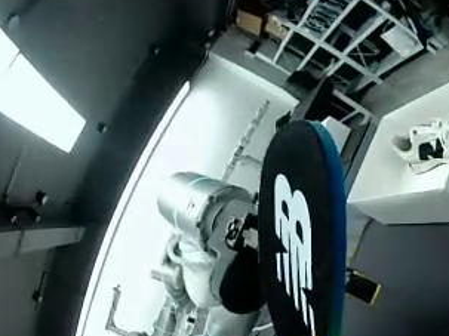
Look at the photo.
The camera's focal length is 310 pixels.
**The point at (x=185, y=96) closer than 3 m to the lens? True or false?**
False.

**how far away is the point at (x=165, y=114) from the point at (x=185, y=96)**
0.48 m.

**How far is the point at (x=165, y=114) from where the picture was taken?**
4.88 m.

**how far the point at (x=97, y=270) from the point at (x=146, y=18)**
3.70 m.

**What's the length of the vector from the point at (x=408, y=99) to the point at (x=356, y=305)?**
2.75 m.

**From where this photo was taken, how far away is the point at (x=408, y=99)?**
2.75 m.

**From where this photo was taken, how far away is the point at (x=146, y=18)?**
4.04 m.

